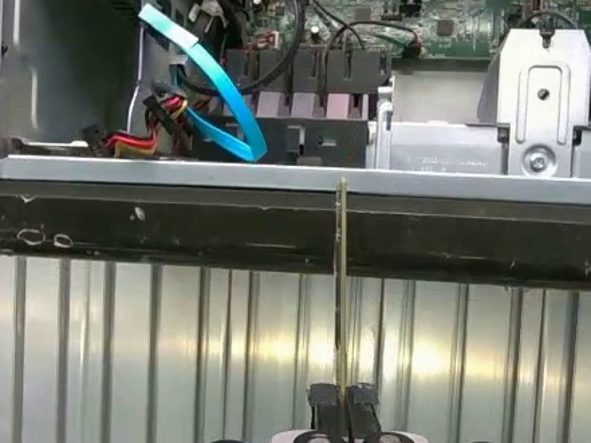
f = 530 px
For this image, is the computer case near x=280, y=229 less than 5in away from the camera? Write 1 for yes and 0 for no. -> 0
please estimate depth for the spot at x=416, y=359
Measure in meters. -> Around 0.369m.
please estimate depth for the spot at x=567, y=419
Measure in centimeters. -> Approximately 35.3cm.
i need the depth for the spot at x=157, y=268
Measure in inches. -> The depth is 15.9in.
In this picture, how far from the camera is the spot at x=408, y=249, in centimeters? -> Looks like 23.1cm.
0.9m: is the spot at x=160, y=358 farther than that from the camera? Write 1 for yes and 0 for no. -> 0
